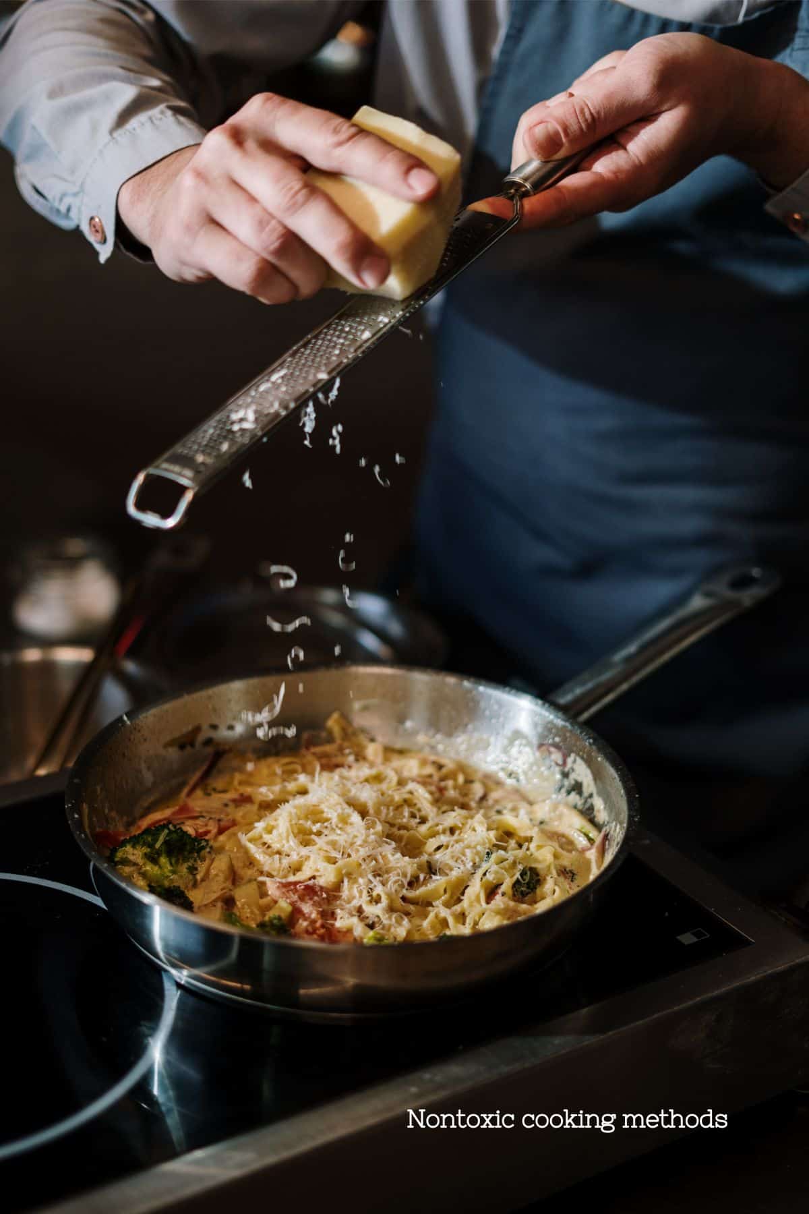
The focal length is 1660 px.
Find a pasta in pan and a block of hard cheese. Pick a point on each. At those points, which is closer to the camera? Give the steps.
Pasta in pan: pixel (362, 845), depth: about 74.9 cm
Block of hard cheese: pixel (393, 212), depth: about 67.7 cm
Depths: 67.7 < 74.9
Closer to the camera: block of hard cheese
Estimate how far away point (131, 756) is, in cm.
80.0
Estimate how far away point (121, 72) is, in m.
0.83
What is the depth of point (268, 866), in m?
0.75
